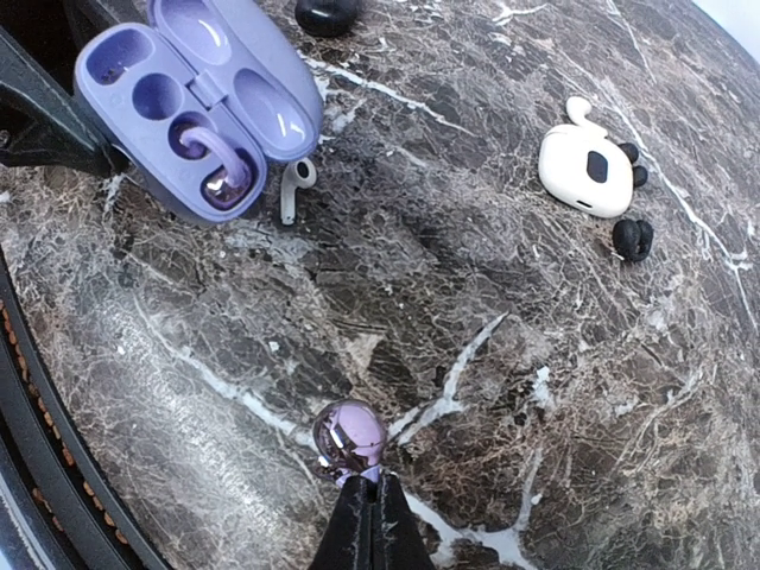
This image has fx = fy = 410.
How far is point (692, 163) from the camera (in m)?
0.210
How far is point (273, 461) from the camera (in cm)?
14.7
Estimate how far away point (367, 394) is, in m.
0.157
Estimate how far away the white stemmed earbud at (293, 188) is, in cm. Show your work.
True size ≈ 2.7 cm
Endpoints: (280, 215), (308, 159)
Size in pixels = √((308 - 280)² + (215 - 159)²) = 63 px
Distance = focal length · true size / size in pixels = 410 · 2.7 / 63 = 17.6 cm
